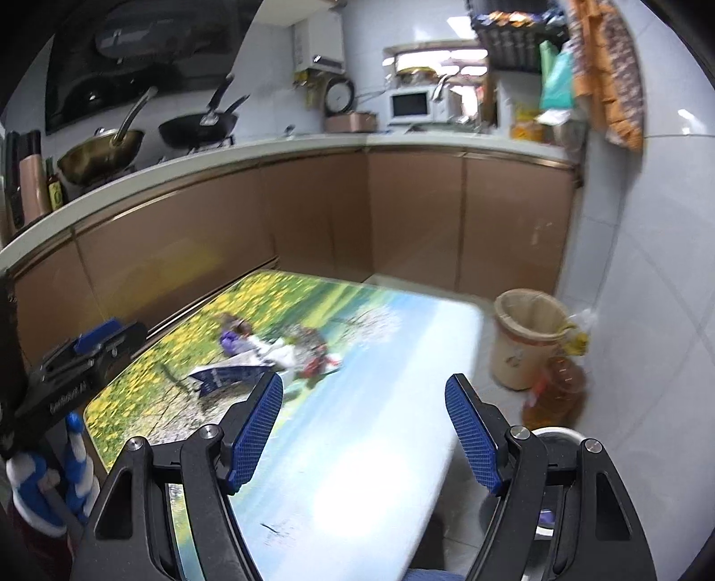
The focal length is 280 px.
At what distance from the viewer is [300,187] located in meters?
0.881

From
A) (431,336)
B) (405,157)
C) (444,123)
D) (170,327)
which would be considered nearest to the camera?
(431,336)

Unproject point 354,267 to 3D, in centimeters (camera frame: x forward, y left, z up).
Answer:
(130.9, 4.6, 17.7)

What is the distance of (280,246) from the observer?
2.914 ft

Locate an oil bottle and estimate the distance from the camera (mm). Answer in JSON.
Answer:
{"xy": [559, 393], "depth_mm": 589}

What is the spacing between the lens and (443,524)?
508 mm

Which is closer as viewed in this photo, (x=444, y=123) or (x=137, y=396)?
(x=137, y=396)

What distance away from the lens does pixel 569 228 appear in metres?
0.821

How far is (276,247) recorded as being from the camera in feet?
2.866

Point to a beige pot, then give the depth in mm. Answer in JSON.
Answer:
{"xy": [530, 340], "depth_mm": 703}

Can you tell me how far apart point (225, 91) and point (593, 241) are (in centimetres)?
125.2

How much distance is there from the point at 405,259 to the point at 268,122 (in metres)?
1.086

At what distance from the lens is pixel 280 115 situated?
1.269 meters

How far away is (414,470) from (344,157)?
1.111m

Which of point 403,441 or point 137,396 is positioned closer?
point 403,441

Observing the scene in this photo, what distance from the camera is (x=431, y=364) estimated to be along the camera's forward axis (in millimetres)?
391

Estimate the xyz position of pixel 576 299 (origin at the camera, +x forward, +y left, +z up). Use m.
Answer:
(0.790, -0.773, 0.016)

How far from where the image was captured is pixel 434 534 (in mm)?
488

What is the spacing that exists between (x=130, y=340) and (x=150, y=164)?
113.6 centimetres
